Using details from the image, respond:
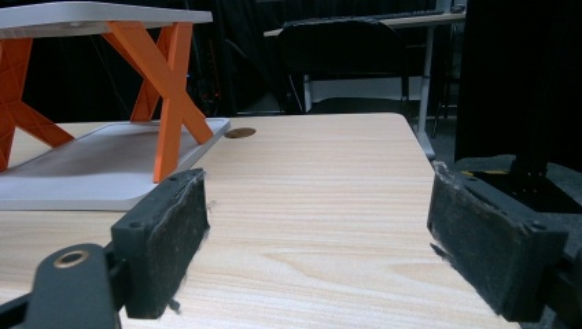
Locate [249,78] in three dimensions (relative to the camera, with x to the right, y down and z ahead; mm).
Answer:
(-311, -642, 2243)

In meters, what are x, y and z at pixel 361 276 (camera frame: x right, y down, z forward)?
(0.045, 0.071, 0.188)

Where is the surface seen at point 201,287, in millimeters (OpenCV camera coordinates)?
(-57, 79, 191)

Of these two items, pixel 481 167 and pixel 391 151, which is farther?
pixel 481 167

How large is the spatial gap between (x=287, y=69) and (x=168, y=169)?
0.867m

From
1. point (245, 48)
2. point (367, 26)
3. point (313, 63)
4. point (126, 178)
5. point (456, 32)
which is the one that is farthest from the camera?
point (245, 48)

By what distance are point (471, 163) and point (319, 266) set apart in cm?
161.8

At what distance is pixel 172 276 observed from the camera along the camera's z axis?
2.93 inches

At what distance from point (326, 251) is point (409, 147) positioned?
20.8 centimetres

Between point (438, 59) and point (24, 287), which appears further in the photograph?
point (438, 59)

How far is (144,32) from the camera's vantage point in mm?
277

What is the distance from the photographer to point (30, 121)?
0.398 metres

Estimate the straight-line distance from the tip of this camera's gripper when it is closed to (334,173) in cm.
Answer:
20.8

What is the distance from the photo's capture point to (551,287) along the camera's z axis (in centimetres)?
6.1

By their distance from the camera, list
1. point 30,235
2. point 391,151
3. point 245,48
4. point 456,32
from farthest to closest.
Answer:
point 245,48 → point 456,32 → point 391,151 → point 30,235

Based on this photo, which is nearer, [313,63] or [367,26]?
[367,26]

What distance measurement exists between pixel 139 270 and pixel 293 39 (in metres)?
1.024

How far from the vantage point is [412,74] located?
1.839 metres

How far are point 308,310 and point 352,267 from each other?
43mm

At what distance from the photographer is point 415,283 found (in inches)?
7.08

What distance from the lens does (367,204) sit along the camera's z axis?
0.258 meters

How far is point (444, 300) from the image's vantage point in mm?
167

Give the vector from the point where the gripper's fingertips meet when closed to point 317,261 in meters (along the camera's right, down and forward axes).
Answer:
(0.010, 0.060, 0.090)

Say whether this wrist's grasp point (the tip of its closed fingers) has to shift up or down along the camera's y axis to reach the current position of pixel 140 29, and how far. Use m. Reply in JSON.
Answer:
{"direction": "up", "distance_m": 0.130}

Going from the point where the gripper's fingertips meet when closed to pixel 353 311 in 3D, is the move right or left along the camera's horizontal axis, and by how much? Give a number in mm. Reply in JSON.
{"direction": "right", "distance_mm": 26}

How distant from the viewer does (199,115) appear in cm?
38.3

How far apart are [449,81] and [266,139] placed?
1.824m
